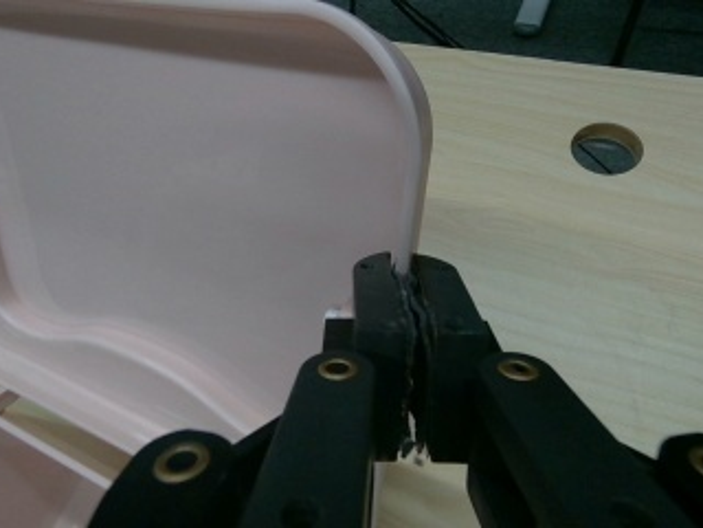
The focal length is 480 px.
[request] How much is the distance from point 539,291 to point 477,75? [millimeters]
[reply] 205 mm.
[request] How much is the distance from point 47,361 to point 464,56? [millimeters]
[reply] 389 mm.
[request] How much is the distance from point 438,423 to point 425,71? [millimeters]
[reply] 399 mm.
